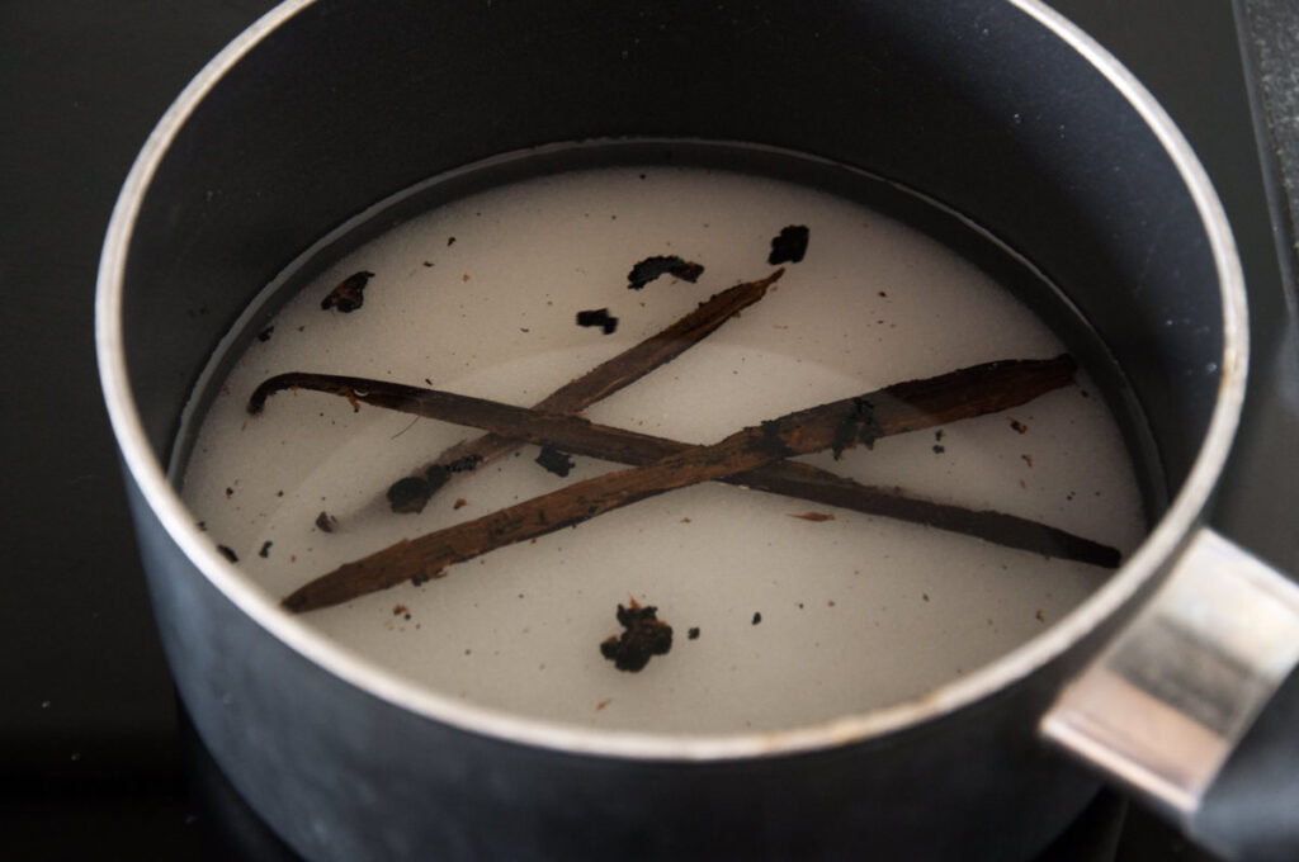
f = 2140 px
1. Give an estimate of the overall length of the crossed vanilla bean at x=651, y=450. Give it in centimeters.
Best guess, 13.7 cm.
2. Report the point-to-point distance between the crossed vanilla bean at x=651, y=450 and the white liquid in pot at x=690, y=536. Give it in centimeters.
They're about 1.7 cm apart.
3. How long is the white liquid in pot at x=690, y=536, as best you can tell, in centimeters?
close to 14.8 cm
4. Estimate the distance between the camera and the crossed vanilla bean at x=651, y=450. Give it in centimeters.
33.7 cm from the camera.
